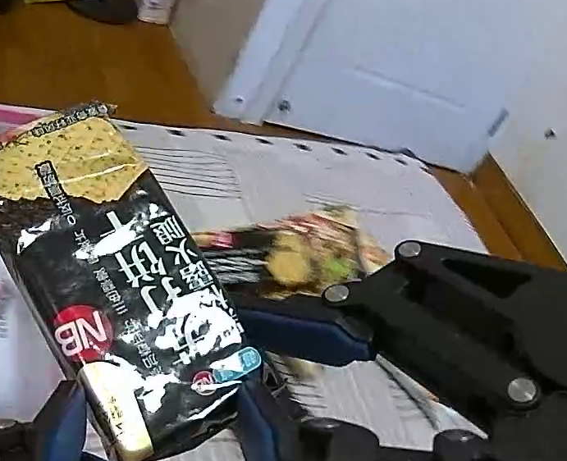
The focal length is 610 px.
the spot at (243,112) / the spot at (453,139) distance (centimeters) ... 76
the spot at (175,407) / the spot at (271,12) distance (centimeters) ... 140
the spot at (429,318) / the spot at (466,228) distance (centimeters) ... 70
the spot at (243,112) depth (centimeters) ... 163
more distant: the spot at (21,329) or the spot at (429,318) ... spot at (21,329)
